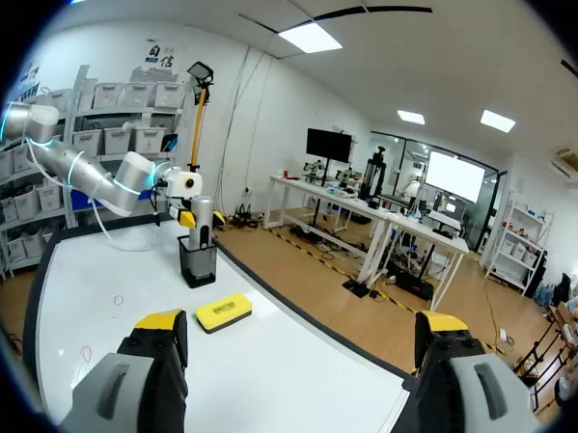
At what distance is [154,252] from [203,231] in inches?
9.76

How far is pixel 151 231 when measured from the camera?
599 mm

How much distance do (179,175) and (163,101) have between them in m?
1.50

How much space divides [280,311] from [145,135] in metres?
1.73

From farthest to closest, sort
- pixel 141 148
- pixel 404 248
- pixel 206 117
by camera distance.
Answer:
pixel 404 248 → pixel 206 117 → pixel 141 148

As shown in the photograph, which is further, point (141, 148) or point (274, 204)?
point (274, 204)

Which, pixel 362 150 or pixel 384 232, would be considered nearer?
pixel 384 232

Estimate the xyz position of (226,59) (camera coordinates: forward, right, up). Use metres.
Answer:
(2.063, -0.886, 2.145)

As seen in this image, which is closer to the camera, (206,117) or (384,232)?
(384,232)

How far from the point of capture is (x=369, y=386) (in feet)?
0.75

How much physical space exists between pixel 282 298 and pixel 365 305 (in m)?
1.44

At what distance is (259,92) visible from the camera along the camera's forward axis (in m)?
2.63

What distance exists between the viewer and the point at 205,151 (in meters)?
2.39

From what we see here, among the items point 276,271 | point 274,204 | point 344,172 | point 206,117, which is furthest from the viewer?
point 274,204

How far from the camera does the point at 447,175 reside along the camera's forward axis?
1.51 m

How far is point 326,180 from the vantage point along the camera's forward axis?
2877mm

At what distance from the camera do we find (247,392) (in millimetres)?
206

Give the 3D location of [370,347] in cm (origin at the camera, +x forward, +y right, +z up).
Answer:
(111.0, 55.0, -90.4)

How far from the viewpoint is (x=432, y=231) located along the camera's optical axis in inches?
58.26

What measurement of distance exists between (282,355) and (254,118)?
9.930ft

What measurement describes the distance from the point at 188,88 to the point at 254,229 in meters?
2.00

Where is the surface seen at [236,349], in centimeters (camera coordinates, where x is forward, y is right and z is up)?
(28.2, -9.2, -22.2)

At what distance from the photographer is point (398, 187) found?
5.01 metres
